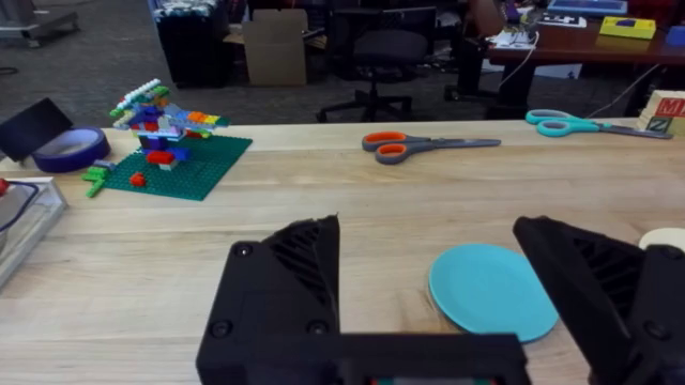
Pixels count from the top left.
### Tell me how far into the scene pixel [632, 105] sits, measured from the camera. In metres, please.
2.464 metres

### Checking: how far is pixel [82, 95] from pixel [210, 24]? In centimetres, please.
121.9 centimetres

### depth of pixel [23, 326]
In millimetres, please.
348 millimetres

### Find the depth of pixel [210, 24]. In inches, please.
115.3 inches

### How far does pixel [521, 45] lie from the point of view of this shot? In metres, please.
1.334 metres

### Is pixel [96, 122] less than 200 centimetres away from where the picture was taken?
no

